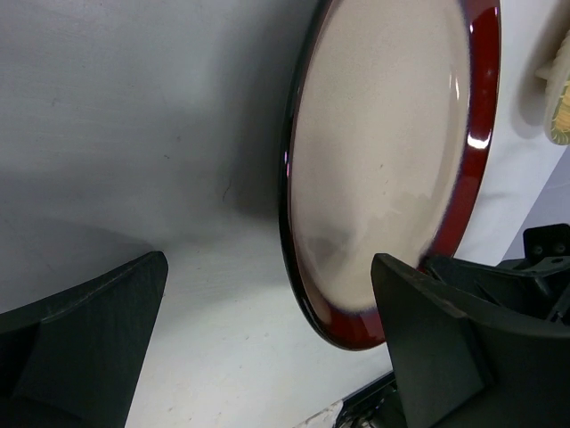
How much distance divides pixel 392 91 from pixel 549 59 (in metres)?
0.232

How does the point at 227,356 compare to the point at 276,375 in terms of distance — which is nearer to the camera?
the point at 227,356

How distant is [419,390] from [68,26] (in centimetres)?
14.2

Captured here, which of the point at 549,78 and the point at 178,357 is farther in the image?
the point at 549,78

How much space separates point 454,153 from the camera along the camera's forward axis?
0.877 feet

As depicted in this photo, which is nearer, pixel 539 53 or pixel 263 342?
pixel 263 342

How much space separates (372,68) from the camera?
0.555ft

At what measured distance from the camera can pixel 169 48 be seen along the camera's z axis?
4.44 inches

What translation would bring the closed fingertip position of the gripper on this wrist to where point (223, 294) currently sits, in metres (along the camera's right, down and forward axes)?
(-0.026, 0.023, 0.035)

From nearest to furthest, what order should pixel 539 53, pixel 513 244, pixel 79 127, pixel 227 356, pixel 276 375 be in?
pixel 79 127, pixel 227 356, pixel 276 375, pixel 539 53, pixel 513 244

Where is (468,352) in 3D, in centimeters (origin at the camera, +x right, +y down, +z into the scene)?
(4.0, 2.8, 7.4)

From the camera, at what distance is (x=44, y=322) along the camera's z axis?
75 millimetres

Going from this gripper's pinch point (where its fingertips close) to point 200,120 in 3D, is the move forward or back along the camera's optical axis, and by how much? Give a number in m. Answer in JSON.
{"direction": "back", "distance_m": 0.018}

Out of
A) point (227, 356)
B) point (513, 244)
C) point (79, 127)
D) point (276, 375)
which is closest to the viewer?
point (79, 127)

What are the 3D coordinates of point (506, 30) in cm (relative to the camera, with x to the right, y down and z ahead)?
(15.7, -13.2, 24.1)

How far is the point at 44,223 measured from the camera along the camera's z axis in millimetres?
114

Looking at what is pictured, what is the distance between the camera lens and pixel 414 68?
0.620ft

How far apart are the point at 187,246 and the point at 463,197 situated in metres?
0.240

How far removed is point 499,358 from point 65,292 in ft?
0.348

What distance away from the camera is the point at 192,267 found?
0.533 feet

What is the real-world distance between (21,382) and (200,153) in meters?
0.093

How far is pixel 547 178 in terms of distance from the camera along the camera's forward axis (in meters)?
0.508

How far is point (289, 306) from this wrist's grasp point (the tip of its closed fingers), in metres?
0.091

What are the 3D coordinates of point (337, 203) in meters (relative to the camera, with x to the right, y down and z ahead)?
(0.031, -0.009, 0.196)

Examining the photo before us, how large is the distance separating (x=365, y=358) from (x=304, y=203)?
263 millimetres

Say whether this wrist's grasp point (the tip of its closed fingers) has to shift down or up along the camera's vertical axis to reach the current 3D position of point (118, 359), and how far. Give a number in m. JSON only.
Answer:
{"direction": "down", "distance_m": 0.027}

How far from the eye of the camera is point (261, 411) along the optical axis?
0.278 m
